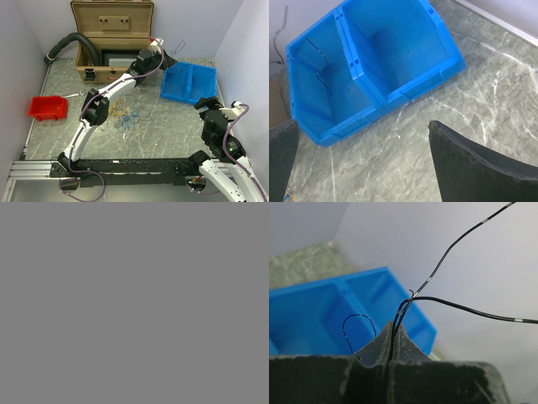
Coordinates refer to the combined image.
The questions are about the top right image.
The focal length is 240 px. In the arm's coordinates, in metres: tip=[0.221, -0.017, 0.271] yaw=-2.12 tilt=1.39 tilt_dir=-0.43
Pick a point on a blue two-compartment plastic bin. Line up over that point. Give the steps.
Blue two-compartment plastic bin: pixel (420, 83)
Going straight down, the gripper lands at: (461, 180)
Error right in the image ≈ -0.031 m
Error up in the image ≈ 0.148 m
Image right, in the arm's axes = (cos(yaw), sin(yaw)) = (cos(-2.12), sin(-2.12)) = (-0.522, -0.853)
Image up, in the arm's axes = (-sin(yaw), cos(yaw)) = (0.853, -0.522)
Move = error right × image right + error up × image up = -0.031 × (-0.522, -0.853) + 0.148 × (0.853, -0.522) = (0.142, -0.051) m
New position = tip + move = (0.221, -0.017) + (0.142, -0.051) = (0.363, -0.068) m
Length of the move = √(0.142² + (-0.051)²) = 0.151 m
Lined up already (within 0.02 m)? 0.151 ≥ 0.02, so no
